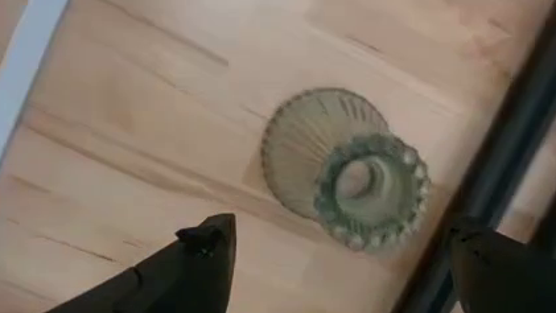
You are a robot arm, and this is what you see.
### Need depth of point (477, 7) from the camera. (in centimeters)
around 22.4 cm

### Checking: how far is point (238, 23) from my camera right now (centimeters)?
around 21.7 cm

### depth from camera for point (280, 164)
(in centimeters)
around 22.8 cm

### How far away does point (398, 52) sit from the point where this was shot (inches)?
around 8.8 in

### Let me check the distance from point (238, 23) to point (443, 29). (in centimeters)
around 10.8 cm

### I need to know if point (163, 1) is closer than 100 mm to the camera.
no

